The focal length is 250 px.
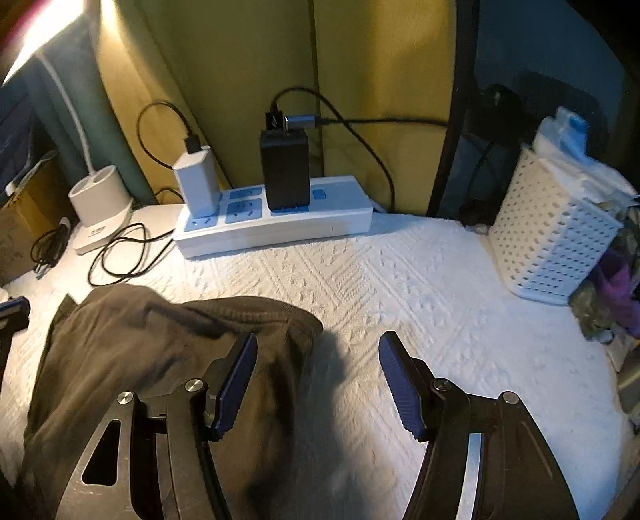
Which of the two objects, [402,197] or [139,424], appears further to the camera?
[402,197]

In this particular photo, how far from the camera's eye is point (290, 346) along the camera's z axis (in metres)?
0.136

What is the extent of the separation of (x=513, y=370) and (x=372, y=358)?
0.117 metres

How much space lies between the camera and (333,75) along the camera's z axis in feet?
0.513

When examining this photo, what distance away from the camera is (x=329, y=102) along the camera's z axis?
177 mm

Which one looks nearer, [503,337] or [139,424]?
[139,424]

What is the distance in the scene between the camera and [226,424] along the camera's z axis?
0.221ft

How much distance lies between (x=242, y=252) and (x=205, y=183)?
7.2cm

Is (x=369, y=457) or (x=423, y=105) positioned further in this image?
(x=423, y=105)

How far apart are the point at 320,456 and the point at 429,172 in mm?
242

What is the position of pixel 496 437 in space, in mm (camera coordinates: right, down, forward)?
(56, 52, 49)

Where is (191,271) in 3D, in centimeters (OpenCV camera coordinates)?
(-11.6, -0.2, 20.5)

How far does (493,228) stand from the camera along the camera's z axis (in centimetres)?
21.8

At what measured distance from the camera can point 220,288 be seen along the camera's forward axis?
0.634ft

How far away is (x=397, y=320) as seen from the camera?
0.565 ft

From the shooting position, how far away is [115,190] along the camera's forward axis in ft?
0.775

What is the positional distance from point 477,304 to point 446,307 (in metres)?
0.033

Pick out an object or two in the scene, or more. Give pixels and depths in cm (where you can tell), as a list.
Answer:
- white power strip (276, 228): 21.0 cm
- white perforated basket (551, 239)
